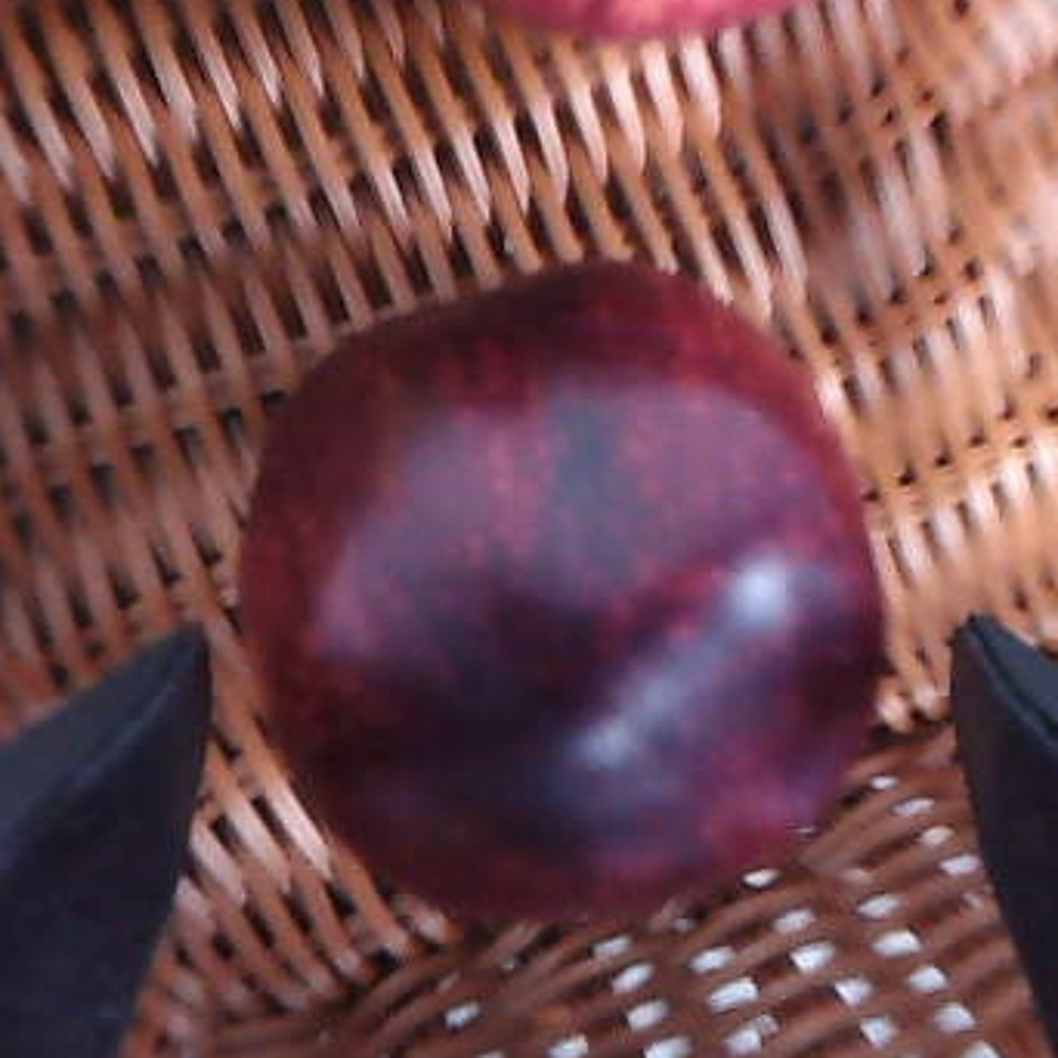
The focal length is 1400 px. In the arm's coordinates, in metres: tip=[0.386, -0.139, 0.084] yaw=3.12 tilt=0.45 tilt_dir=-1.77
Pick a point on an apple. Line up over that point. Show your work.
Apple: at (558, 589)
Where the gripper would land: (597, 664)
Error right in the image ≈ -0.004 m
Error up in the image ≈ 0.008 m
Image right, in the arm's axes = (cos(yaw), sin(yaw)) = (cos(3.12), sin(3.12)) = (-1.000, 0.022)
Image up, in the arm's axes = (-sin(yaw), cos(yaw)) = (-0.022, -1.000)
Move = error right × image right + error up × image up = -0.004 × (-1.000, 0.022) + 0.008 × (-0.022, -1.000) = (0.004, -0.008) m
Goal = tip + move = (0.386, -0.139) + (0.004, -0.008) = (0.390, -0.147) m
Distance to move = √(0.004² + (-0.008)²) = 0.009 m
Already lined up (within 0.02 m)? 0.009 < 0.02, so yes
